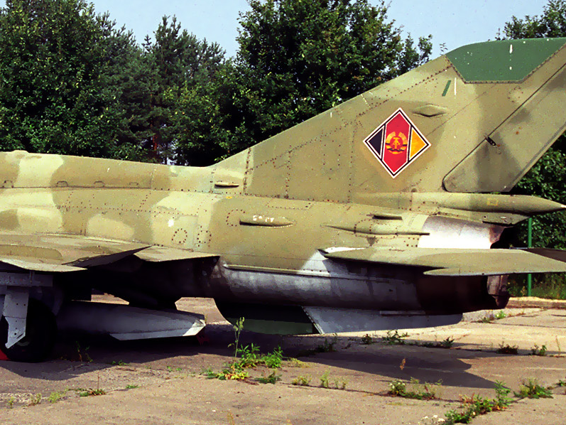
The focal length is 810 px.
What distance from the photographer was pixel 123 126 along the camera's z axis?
35691 millimetres

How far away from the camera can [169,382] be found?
9.86 metres

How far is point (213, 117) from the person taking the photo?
2913 centimetres

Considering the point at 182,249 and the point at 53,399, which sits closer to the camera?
the point at 53,399

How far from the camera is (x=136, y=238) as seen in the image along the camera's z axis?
11794mm

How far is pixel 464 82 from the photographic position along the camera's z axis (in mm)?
11013

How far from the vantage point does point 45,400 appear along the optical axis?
8623 millimetres

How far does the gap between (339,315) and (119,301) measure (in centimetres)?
1064

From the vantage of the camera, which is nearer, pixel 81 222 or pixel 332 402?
pixel 332 402

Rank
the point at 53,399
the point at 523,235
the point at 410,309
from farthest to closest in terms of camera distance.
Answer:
the point at 523,235 > the point at 410,309 > the point at 53,399

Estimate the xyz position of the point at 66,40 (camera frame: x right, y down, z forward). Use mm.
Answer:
(-8736, -6973, 32128)

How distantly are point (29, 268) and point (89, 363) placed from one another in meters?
2.08

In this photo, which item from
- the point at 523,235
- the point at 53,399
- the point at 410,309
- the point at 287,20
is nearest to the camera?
the point at 53,399

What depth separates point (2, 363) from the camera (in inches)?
426

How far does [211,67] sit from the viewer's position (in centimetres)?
7280

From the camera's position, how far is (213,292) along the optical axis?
458 inches

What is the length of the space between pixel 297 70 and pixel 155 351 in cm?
1798

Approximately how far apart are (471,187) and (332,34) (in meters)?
18.3

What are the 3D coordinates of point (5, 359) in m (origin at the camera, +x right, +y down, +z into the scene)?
(-3.93, 2.08, 11.10)

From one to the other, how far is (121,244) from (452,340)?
6104mm

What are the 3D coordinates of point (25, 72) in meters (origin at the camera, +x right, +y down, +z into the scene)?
(-9.80, -5.35, 30.19)

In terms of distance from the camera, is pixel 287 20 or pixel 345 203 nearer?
pixel 345 203

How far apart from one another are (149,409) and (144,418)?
1.40 ft
